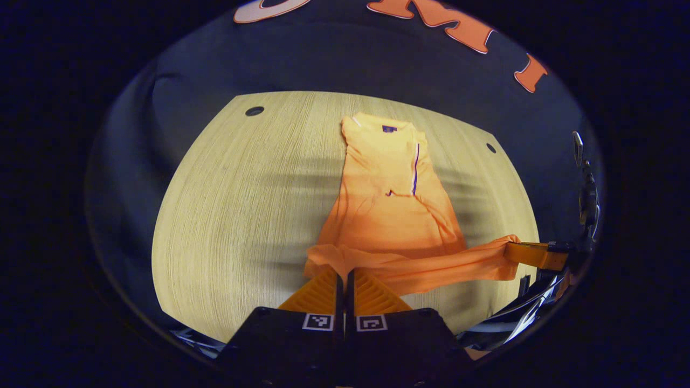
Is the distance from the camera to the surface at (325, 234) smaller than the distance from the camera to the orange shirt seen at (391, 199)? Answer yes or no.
Yes.
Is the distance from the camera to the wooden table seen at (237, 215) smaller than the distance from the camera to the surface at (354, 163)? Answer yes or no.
Yes.
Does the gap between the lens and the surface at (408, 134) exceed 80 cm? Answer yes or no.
No.
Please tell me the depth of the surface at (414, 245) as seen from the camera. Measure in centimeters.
Its depth is about 25.0 cm.
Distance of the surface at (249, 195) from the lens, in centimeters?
It's roughly 26.1 cm from the lens.
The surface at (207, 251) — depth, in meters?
That's 0.201 m.
